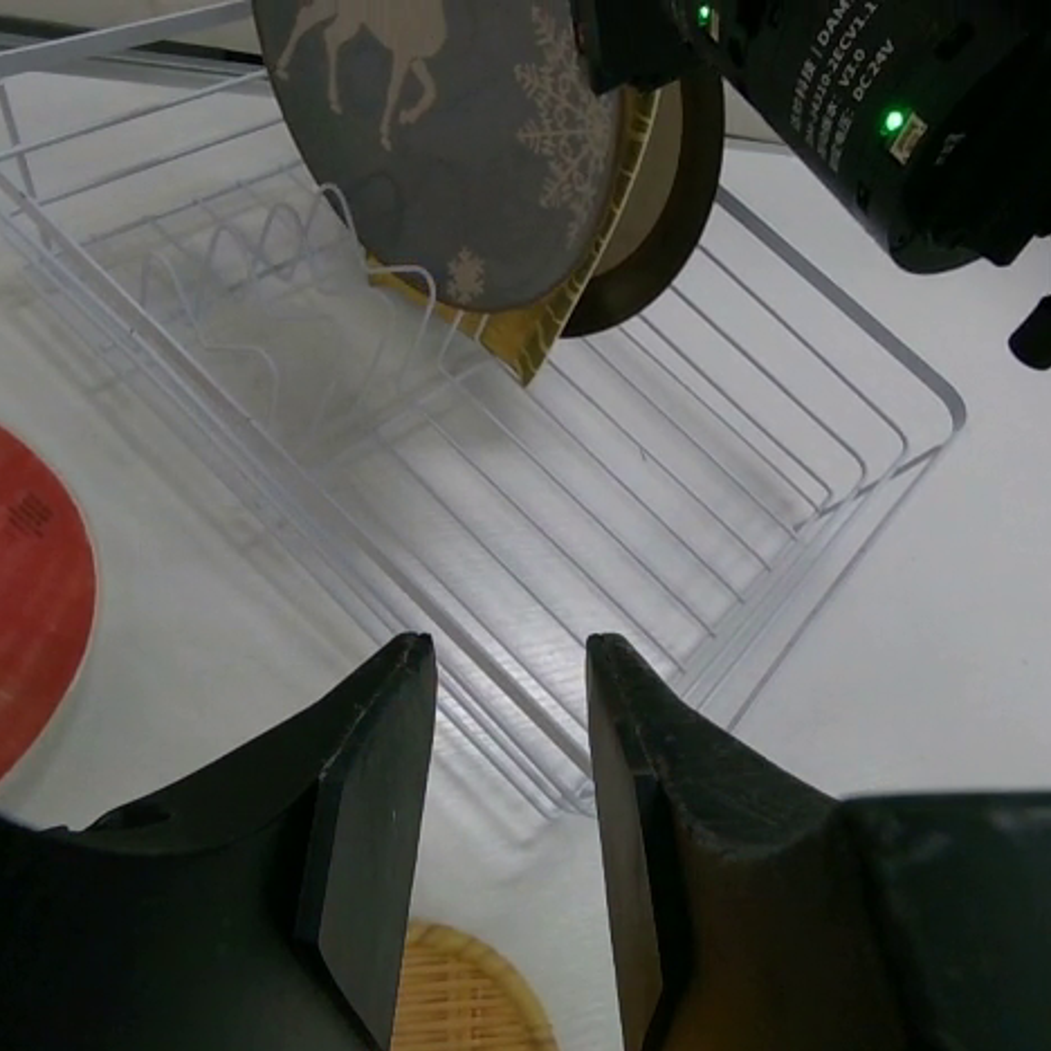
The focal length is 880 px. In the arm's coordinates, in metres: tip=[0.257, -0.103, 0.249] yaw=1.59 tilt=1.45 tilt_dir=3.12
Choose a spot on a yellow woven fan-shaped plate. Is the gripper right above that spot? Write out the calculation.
Yellow woven fan-shaped plate: at (472, 1020)
Where the gripper would land: (335, 902)
Error right in the image: about 0.056 m
Error up in the image: about -0.042 m
Image right, in the arm's axes = (cos(yaw), sin(yaw)) = (cos(1.59), sin(1.59)) = (-0.019, 1.000)
Image up, in the arm's axes = (-sin(yaw), cos(yaw)) = (-1.000, -0.019)
Move = error right * image right + error up * image up = 0.056 * (-0.019, 1.000) + (-0.042) * (-1.000, -0.019) = (0.041, 0.057) m
Goal = tip + move = (0.257, -0.103) + (0.041, 0.057) = (0.298, -0.046) m
Distance to move = sqrt(0.041^2 + 0.057^2) = 0.070 m
Lined up (within 0.02 m)? 0.070 >= 0.02, so no
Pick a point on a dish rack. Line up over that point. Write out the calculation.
Dish rack: at (692, 472)
Where the gripper would land: (335, 902)
Error right in the image: about 0.183 m
Error up in the image: about 0.253 m
Image right, in the arm's axes = (cos(yaw), sin(yaw)) = (cos(1.59), sin(1.59)) = (-0.019, 1.000)
Image up, in the arm's axes = (-sin(yaw), cos(yaw)) = (-1.000, -0.019)
Move = error right * image right + error up * image up = 0.183 * (-0.019, 1.000) + 0.253 * (-1.000, -0.019) = (-0.256, 0.178) m
Goal = tip + move = (0.257, -0.103) + (-0.256, 0.178) = (0.001, 0.075) m
Distance to move = sqrt((-0.256)^2 + 0.178^2) = 0.312 m
Lined up already (within 0.02 m)? 0.312 >= 0.02, so no
